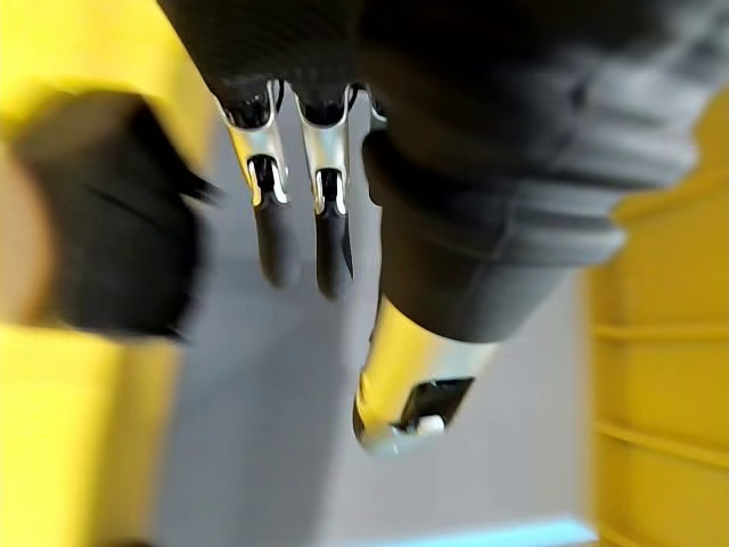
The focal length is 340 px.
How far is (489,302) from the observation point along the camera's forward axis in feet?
0.23

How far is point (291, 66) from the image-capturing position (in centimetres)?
6.9

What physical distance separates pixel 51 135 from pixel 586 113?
0.775 feet

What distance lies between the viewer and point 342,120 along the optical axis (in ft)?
0.41

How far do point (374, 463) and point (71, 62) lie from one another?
30.34 inches

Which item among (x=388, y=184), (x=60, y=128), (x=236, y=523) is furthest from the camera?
(x=236, y=523)

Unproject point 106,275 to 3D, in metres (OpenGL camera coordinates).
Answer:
(-0.143, 0.004, -0.182)

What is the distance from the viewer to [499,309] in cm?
7.0

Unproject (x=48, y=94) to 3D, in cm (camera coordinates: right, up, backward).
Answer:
(-18.5, 10.6, -19.1)

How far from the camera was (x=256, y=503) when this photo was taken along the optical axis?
2.132 feet

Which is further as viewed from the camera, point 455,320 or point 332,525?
point 332,525

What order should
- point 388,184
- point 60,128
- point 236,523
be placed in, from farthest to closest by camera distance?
point 236,523 → point 60,128 → point 388,184

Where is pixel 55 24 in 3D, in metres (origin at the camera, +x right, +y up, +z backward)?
(-0.193, 0.155, -0.201)

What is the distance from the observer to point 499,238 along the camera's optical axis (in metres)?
0.06

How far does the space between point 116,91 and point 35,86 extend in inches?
1.58

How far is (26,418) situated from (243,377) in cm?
49.3

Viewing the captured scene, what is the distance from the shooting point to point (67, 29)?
206mm

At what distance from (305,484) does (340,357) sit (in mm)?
258

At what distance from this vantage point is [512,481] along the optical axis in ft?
2.58

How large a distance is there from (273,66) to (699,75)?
71 millimetres

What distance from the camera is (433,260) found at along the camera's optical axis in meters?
0.07

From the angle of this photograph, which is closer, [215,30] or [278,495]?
[215,30]

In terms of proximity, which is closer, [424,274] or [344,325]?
[424,274]
